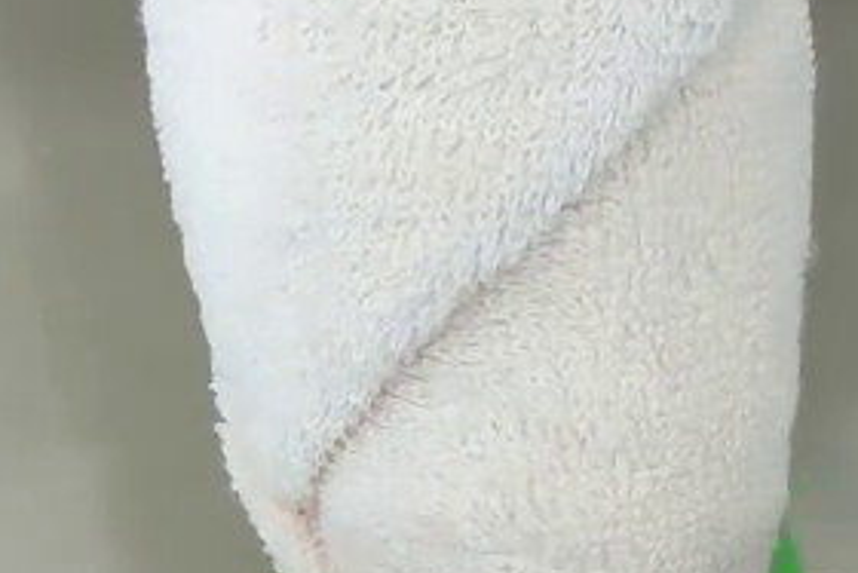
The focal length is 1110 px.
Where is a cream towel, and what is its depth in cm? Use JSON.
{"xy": [482, 166], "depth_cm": 9.3}
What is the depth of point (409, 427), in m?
0.099
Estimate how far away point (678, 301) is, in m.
0.099
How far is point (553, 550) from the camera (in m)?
0.101
